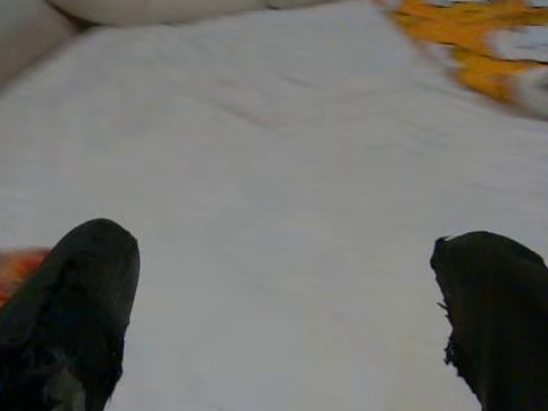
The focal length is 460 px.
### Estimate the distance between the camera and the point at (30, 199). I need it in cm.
Estimated at 48.2 cm.

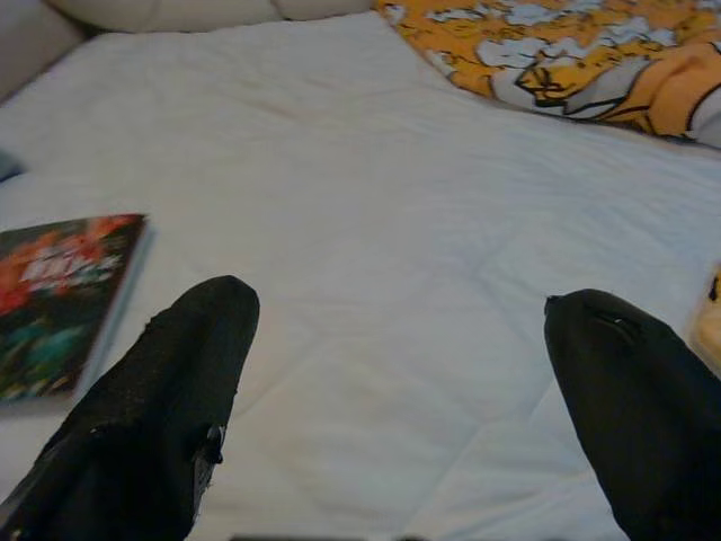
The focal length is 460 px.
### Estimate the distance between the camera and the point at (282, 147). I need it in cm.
Estimated at 58.7 cm.

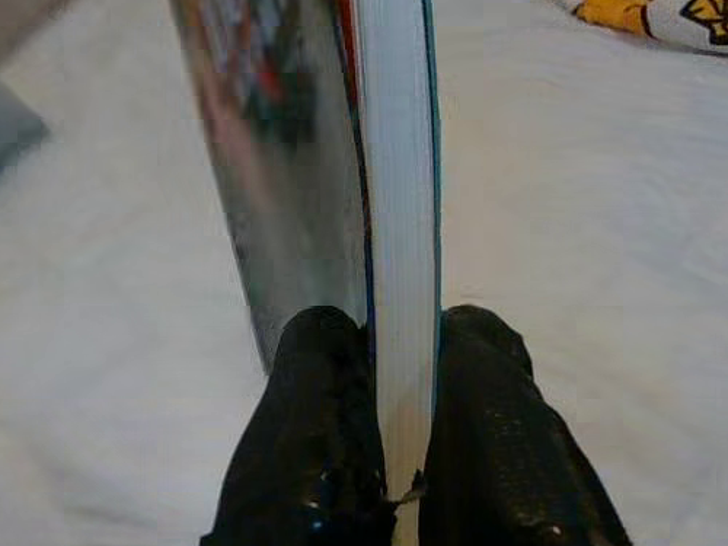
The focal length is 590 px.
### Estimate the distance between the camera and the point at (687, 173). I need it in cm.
Estimated at 45.2 cm.

